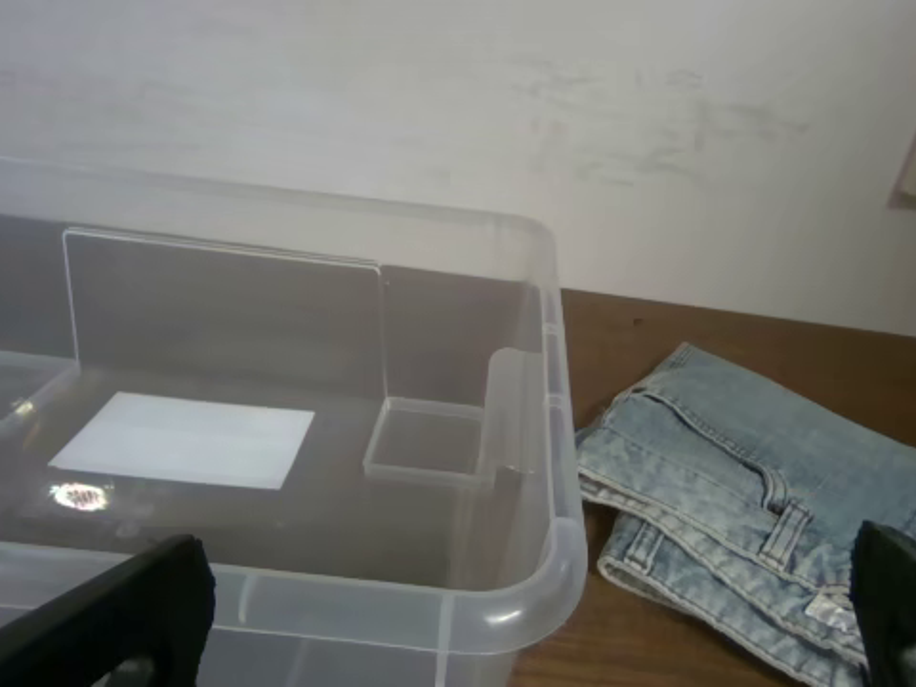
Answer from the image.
the denim distance (gripper tips)	11.6 in
L/R offset to the container seen at (296, 401)	5.5 in left
fingertip plane to the container seen at (296, 401)	11.0 in
